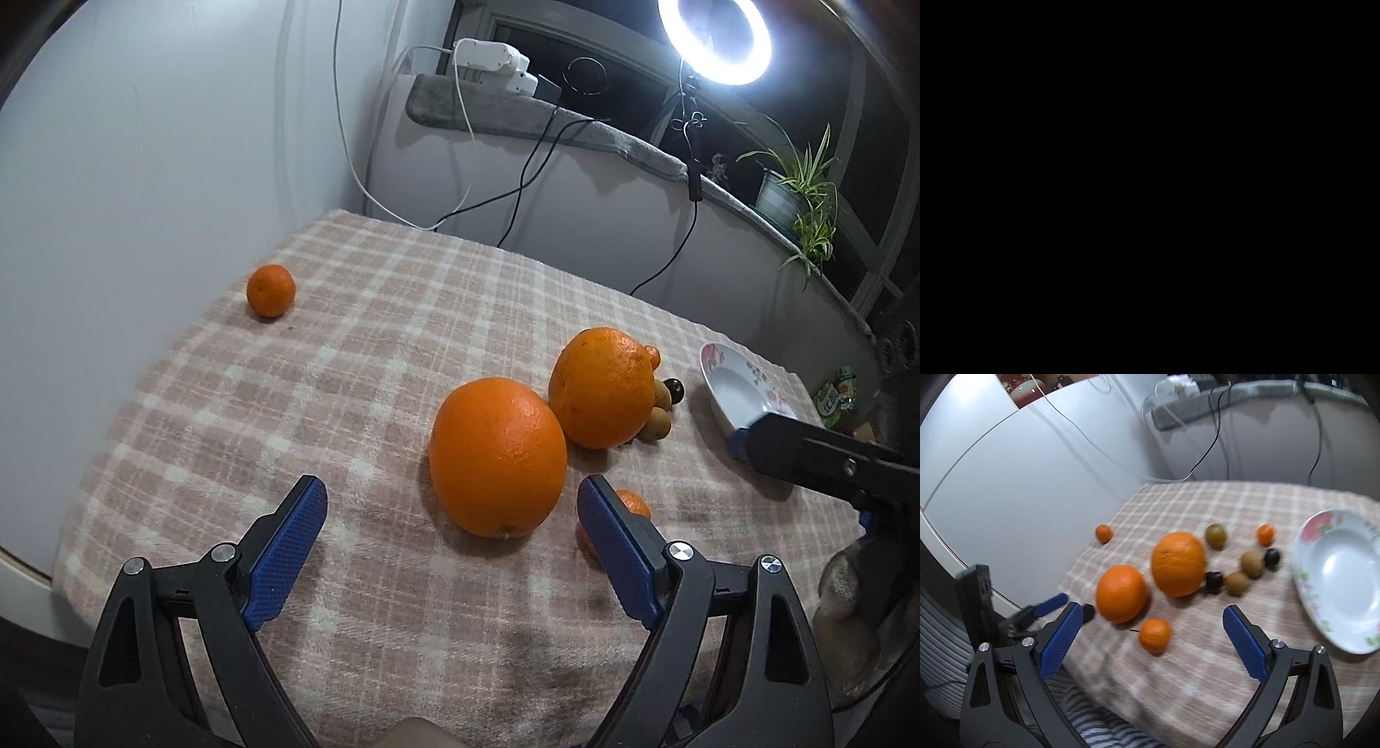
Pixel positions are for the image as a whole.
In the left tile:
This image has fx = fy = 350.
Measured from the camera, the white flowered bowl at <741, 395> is 29.8 centimetres away.
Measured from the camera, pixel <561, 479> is 14.8 centimetres away.
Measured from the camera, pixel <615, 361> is 17.5 centimetres away.
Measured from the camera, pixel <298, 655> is 10.2 centimetres away.
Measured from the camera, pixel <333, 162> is 36.0 centimetres away.
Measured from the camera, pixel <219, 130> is 16.1 centimetres away.
